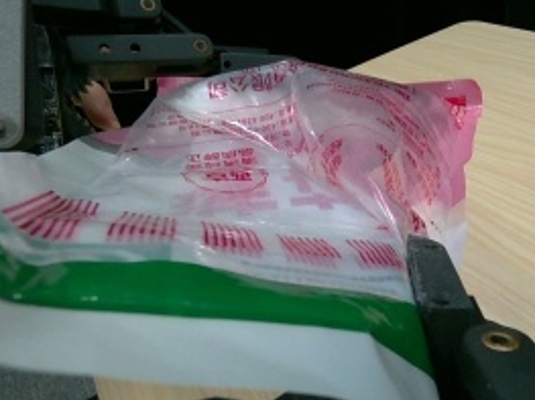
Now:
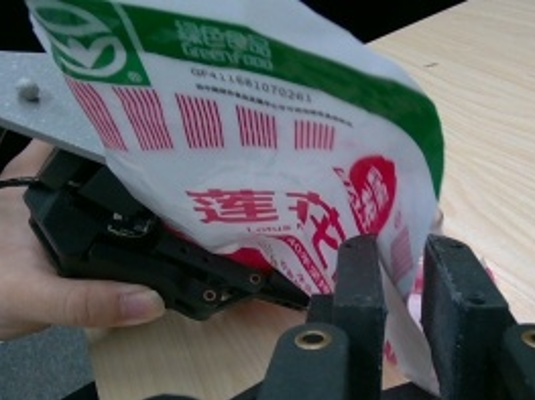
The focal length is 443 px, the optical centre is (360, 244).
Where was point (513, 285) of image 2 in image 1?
[478, 281]
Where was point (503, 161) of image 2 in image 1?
[470, 174]
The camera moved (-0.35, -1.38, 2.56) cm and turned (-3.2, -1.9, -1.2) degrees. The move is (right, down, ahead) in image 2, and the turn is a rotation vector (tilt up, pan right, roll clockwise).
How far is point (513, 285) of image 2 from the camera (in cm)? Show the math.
In image 1: (478, 281)
Lens distortion: small
Without the rotation = (478, 281) rotated by (3.2, 1.9, 1.2) degrees = (493, 259)
Parallax in y = 259 - 285 = -26 px
Pixels from centre = 259 - 244 = 15 px
Depth = (focal length · move down - pixels from centre · move ahead) / parallax = (443 · (-1.38) - 15 · 2.56) / (-26) = (-611.34 - 38.4) / (-26) = -649.74 / (-26) = 25.0 cm
